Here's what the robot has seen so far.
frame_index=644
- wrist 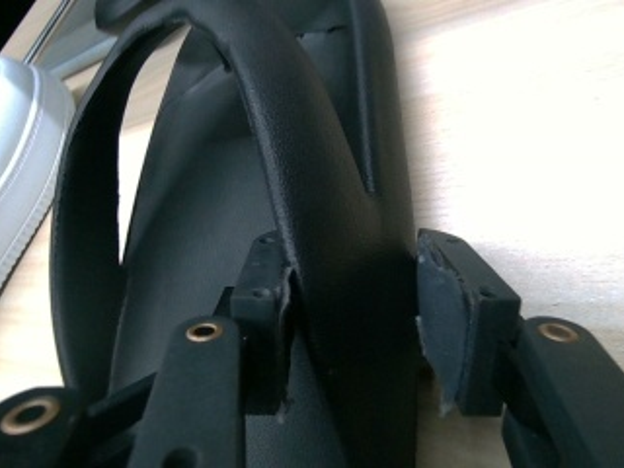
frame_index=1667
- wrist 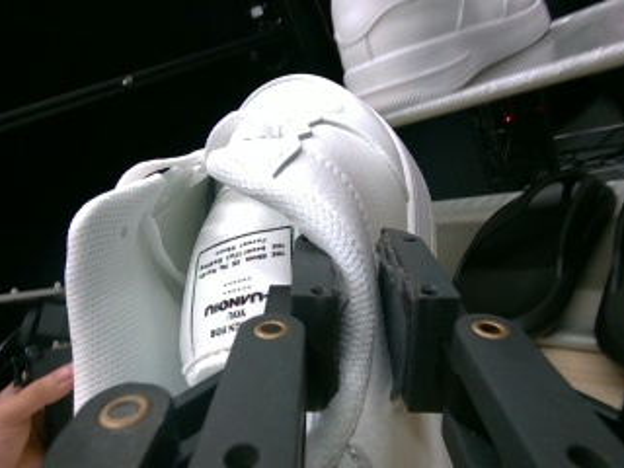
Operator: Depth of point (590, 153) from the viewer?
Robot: 2030 mm
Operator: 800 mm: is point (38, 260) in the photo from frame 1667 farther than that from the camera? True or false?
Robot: true
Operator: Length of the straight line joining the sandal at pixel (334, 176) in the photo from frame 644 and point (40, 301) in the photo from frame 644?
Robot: 203 mm
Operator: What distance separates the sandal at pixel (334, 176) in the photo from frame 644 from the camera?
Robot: 93 mm
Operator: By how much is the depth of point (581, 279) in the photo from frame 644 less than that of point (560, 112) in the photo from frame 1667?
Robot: 1983 mm
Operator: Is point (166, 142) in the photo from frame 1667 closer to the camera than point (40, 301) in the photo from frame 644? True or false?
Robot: false
